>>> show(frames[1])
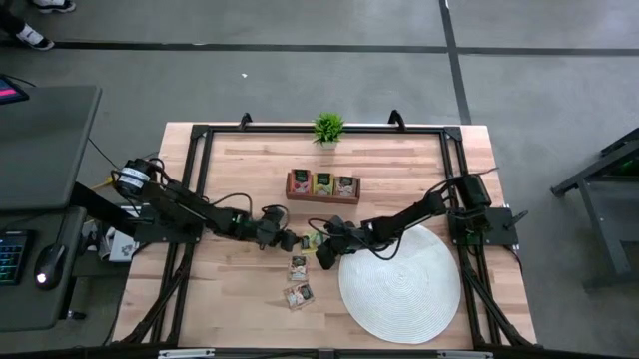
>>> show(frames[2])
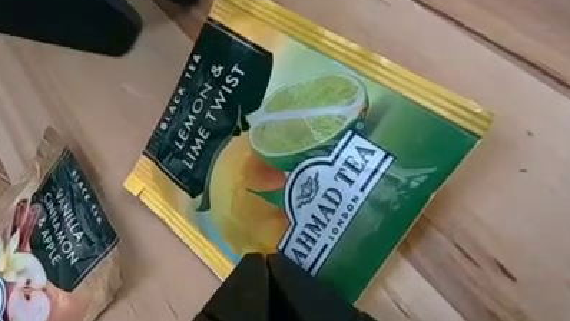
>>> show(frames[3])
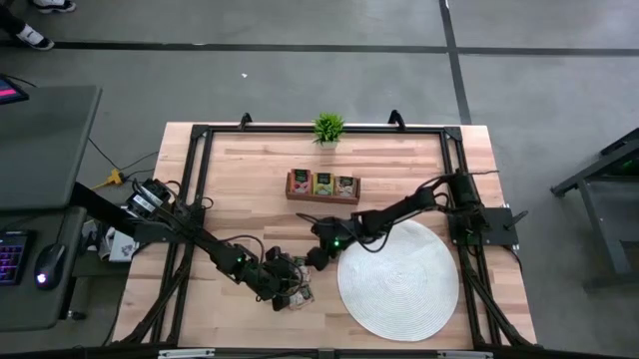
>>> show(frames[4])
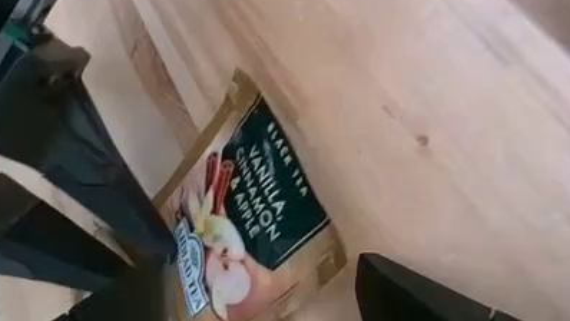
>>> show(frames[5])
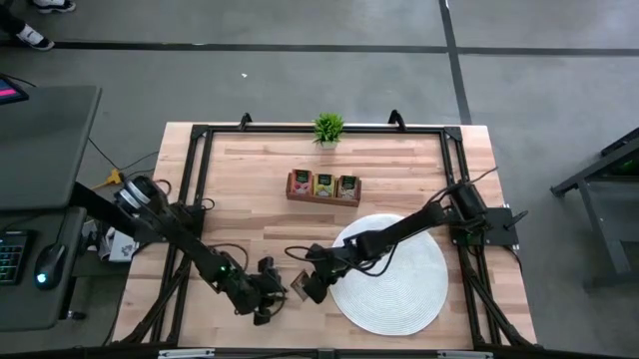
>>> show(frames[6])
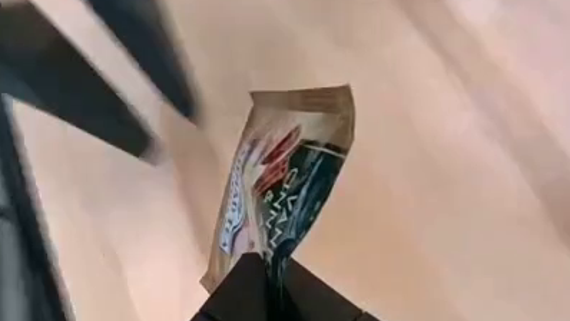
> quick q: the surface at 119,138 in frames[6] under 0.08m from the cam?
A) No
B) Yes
A
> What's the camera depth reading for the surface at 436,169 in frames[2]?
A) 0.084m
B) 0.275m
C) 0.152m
A
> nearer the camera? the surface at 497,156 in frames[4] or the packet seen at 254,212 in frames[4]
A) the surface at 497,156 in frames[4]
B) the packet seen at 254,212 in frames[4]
A
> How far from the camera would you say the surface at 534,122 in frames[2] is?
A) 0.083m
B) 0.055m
A
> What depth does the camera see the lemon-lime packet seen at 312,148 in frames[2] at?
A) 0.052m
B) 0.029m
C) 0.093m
C
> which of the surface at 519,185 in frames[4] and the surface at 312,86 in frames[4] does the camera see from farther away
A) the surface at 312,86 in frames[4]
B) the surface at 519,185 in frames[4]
A
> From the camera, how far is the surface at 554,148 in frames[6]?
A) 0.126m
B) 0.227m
A
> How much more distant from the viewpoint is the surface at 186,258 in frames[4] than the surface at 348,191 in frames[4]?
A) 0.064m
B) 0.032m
B
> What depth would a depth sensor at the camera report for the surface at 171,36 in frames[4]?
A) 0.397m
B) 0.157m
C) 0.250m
B
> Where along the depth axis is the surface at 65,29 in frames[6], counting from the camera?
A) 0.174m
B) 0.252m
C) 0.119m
B
